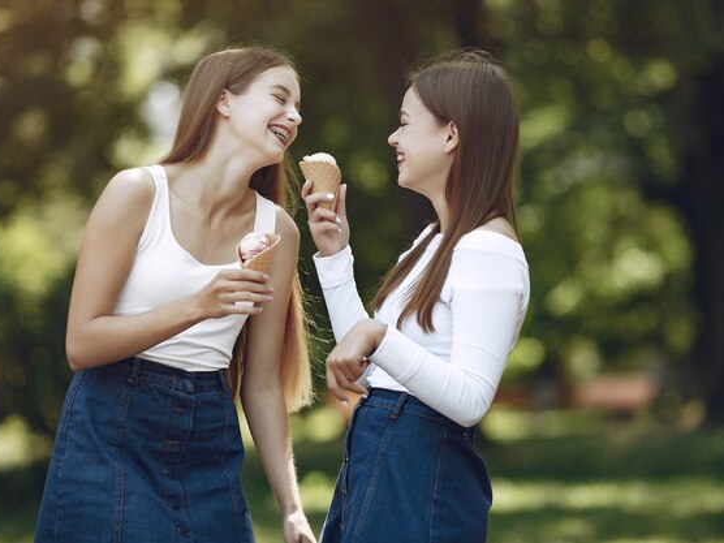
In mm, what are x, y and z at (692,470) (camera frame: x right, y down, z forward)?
(3687, 2225, 15162)

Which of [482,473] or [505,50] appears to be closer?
[482,473]

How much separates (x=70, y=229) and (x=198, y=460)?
42380mm

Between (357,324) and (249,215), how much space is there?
78 cm

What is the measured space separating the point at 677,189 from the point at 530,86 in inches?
280

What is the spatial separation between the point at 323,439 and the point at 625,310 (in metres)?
14.8

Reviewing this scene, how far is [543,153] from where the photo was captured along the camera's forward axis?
2000 centimetres

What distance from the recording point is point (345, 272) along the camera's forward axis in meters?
3.73

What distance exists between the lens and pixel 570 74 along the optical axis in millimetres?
18143

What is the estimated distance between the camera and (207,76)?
3.94 m

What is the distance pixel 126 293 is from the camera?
3681mm

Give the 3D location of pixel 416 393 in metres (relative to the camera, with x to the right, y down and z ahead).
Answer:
(0.13, 0.30, 3.35)

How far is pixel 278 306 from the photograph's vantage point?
13.3 ft

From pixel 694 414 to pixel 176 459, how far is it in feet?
62.0

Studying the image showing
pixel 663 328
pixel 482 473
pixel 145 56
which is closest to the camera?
pixel 482 473

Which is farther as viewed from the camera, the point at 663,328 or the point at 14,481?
the point at 663,328

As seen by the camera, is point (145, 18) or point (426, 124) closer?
point (426, 124)

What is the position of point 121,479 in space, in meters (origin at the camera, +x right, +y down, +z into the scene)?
(-0.63, 0.55, 3.57)

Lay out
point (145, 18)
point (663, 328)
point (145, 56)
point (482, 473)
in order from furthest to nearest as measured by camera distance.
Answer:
point (663, 328) → point (145, 56) → point (145, 18) → point (482, 473)

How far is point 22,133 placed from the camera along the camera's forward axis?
16770 millimetres

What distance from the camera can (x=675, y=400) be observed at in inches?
1203

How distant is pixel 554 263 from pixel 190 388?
1103 inches

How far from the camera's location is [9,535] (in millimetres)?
10443
